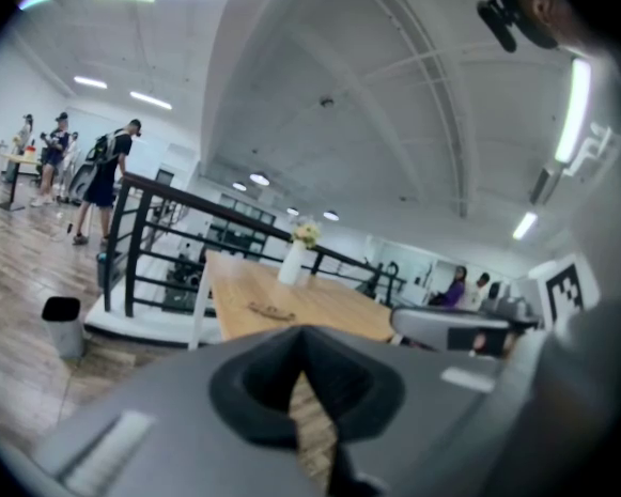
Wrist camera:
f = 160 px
Prompt: For this image, determine the depth of the point at 303,98. Report lengths in feet. A rough figure will do. Don't use digits.
Response: Seven feet.

Prompt: Can you measure the point at 303,98 to the point at 253,296? Report lengths in feet. A rough figure will do. Don't use digits.
Response: Eleven feet.

Prompt: how far is the point at 352,234 from the point at 384,199 in real life
Report lengths in feet. A rough figure will do. Don't use digits.
Response: Six feet.

Prompt: In this picture, how far from the camera is the point at 384,199? Report lengths in feet. A rough figure will do. Don't use digits.
Response: Seventeen feet.

Prompt: Give the depth of the point at 435,235 relative to the camera. Report lengths in feet. A rough figure will do. Don't use digits.
Response: Fourteen feet.

Prompt: Can you tell how far the point at 409,180 is from the camera? Report lengths in feet. A rough figure will do. Don't use digits.
Response: Twelve feet.

